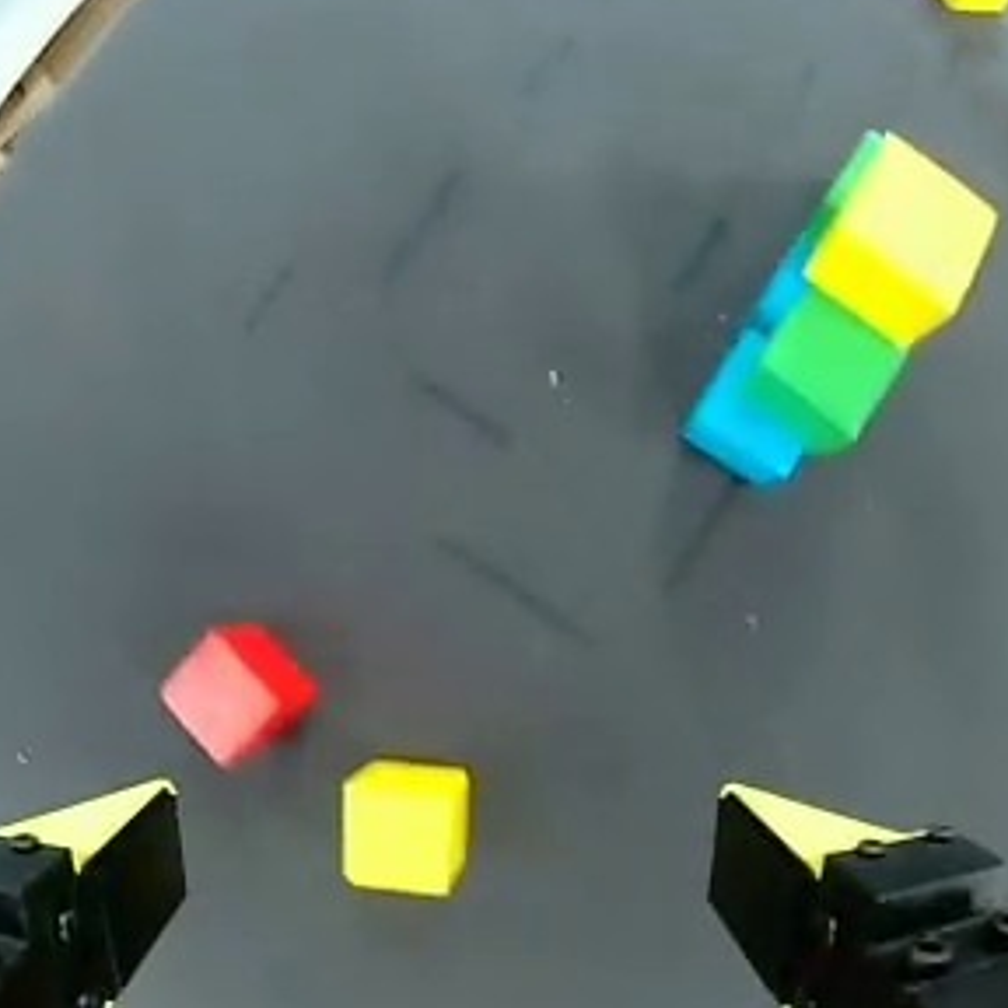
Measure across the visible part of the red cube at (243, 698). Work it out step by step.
Real size: about 3.7 cm
Endpoints: (192, 647), (279, 734)
Size in the image = sqrt((279 - 192)^2 + (734 - 647)^2) = 123 px
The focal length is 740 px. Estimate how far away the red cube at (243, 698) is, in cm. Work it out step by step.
Distance = focal length * real size / size in the image = 740 * 3.7 / 123 = 22.3 cm
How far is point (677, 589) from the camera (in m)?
0.21
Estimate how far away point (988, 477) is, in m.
0.19
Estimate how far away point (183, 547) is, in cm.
24.4
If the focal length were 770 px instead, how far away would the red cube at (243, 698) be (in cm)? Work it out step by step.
Distance = focal length * real size / size in the image = 770 * 3.7 / 123 = 23.2 cm
